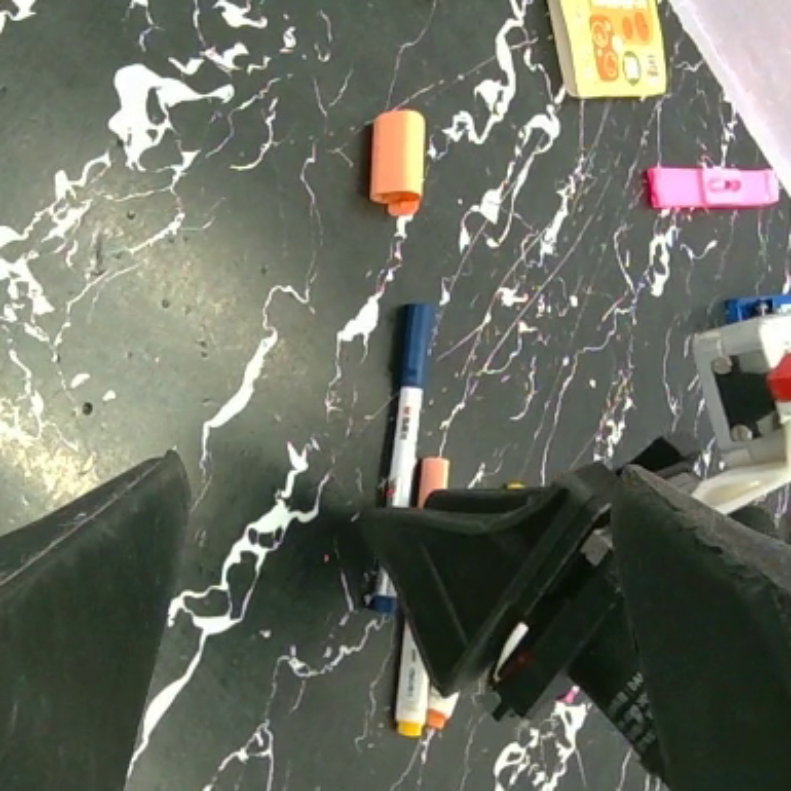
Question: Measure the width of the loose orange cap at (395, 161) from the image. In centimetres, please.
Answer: It measures about 2.5 centimetres.

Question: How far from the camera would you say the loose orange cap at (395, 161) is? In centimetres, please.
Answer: 35.6 centimetres.

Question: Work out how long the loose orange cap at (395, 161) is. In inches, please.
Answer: around 1.8 inches

